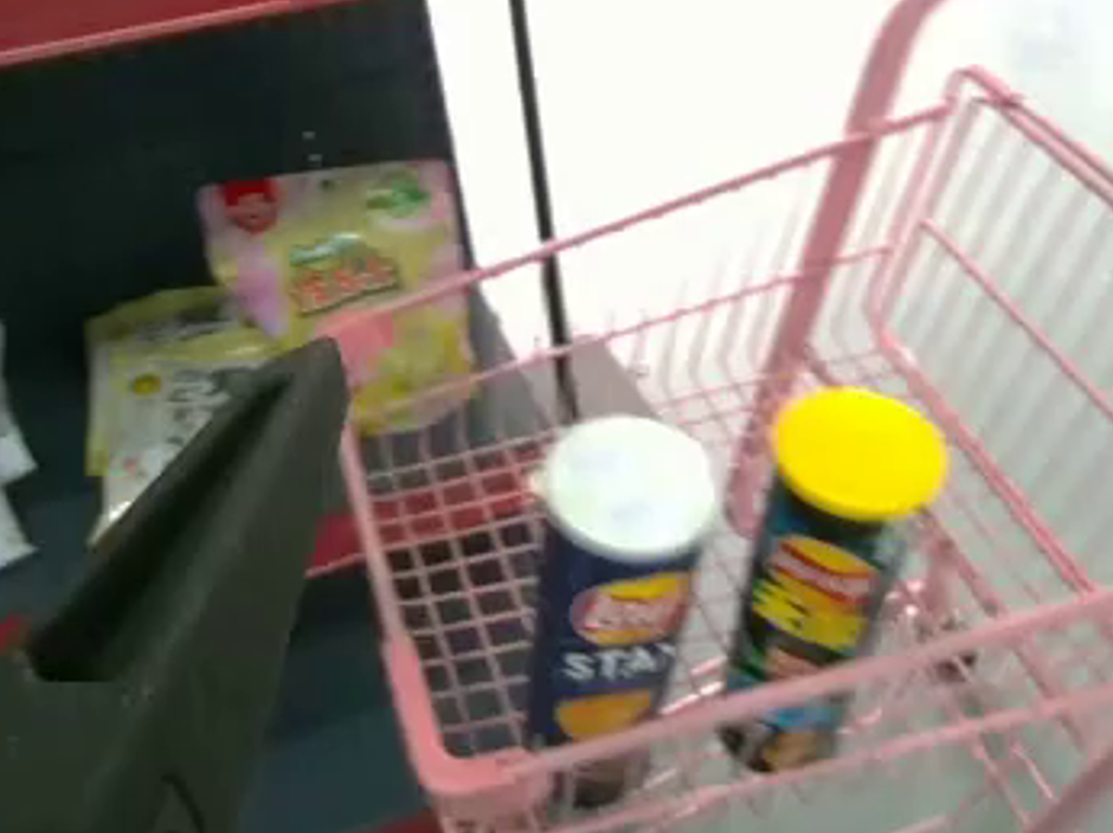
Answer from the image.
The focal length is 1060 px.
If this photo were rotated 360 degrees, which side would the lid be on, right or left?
right

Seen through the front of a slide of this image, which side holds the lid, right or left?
right

